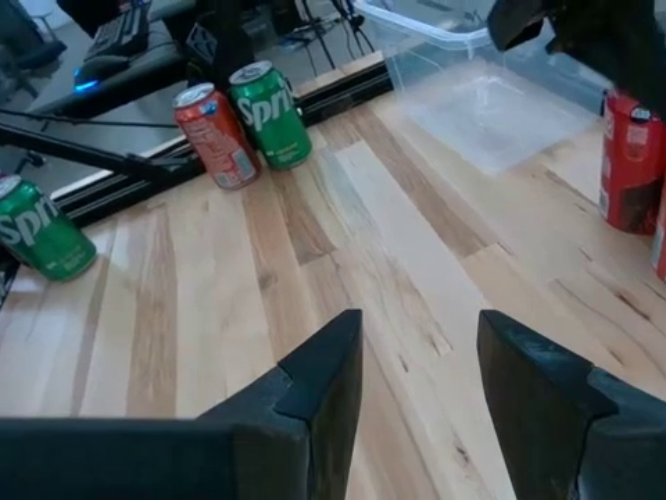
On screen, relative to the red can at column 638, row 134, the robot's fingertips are lower.
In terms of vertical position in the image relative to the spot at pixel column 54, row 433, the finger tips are further up.
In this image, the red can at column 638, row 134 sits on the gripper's right.
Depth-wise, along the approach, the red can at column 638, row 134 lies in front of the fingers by 208 millimetres.
